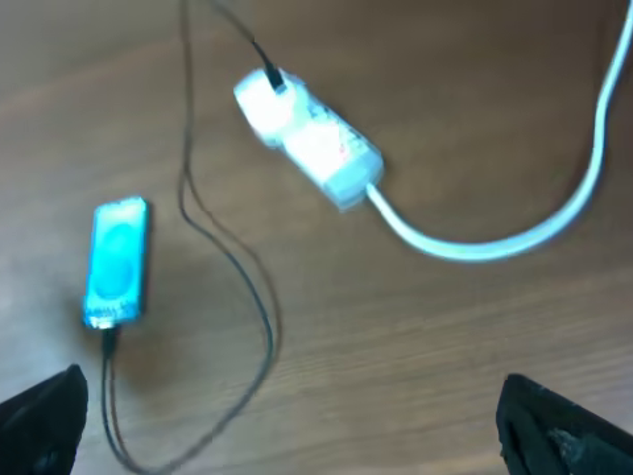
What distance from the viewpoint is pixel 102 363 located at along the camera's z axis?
42.4 cm

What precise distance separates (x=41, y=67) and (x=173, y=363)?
56.1cm

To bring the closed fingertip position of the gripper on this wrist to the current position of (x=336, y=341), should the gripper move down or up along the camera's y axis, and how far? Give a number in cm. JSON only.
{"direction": "down", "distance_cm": 6.0}

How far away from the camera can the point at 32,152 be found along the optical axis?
588 millimetres

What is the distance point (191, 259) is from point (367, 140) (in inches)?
9.22

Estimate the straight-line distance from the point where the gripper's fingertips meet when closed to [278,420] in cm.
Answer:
30.5

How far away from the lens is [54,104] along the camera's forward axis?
62.5 centimetres

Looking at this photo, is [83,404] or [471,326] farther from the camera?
[471,326]

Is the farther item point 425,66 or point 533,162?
point 425,66

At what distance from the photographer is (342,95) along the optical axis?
0.519 meters

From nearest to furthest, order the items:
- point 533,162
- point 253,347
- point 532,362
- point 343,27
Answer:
1. point 532,362
2. point 253,347
3. point 533,162
4. point 343,27

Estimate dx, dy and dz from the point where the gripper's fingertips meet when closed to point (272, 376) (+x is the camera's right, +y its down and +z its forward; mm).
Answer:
(-35, 92, 294)

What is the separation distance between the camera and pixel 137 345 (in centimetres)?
42.6

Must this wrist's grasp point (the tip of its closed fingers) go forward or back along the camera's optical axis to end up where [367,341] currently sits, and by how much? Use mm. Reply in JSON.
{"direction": "forward", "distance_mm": 293}

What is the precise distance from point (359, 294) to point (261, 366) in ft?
0.370

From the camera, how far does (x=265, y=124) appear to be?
0.450 meters

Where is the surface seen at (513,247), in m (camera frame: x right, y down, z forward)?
(0.178, 0.009, 0.397)

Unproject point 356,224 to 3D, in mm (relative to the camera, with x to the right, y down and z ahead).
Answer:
(40, -13, 440)

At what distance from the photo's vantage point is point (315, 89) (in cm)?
53.2

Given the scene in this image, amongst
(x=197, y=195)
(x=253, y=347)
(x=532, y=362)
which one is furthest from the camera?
(x=197, y=195)

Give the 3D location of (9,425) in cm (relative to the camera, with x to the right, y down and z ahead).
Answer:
(-5.0, 3.1, 6.7)

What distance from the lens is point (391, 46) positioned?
540mm

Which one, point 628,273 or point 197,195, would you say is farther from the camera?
point 197,195

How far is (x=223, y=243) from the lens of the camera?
0.460 metres

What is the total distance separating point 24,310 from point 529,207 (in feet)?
1.805

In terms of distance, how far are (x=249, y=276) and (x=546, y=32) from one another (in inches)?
17.24

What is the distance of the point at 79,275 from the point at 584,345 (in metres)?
0.506
